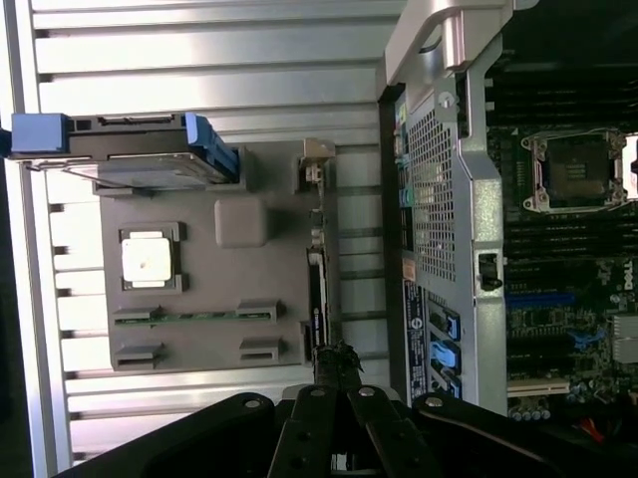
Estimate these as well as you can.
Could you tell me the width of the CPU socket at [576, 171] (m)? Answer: 0.081 m
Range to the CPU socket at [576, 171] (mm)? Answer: 355 mm
